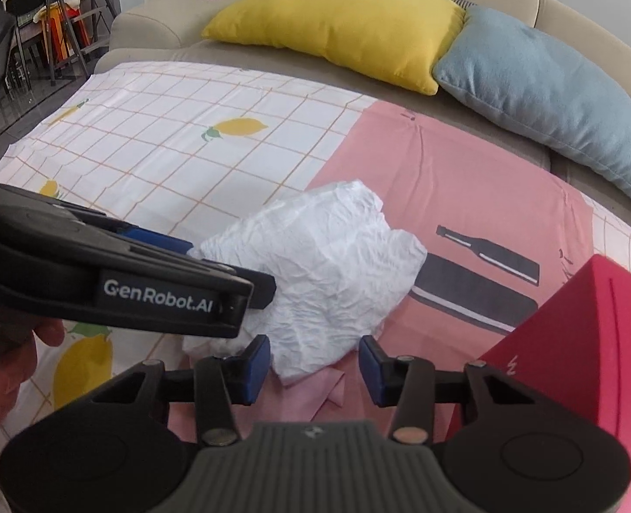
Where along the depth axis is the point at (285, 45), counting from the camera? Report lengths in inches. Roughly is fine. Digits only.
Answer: 17
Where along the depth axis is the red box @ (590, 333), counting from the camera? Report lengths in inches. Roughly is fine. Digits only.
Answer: 3
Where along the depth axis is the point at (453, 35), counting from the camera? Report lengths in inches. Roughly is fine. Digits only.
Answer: 15
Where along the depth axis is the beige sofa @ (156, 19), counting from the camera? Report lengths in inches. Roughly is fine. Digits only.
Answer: 21
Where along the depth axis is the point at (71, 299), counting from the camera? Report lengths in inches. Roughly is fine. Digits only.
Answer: 3
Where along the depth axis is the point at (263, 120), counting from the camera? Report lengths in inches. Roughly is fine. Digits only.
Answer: 13
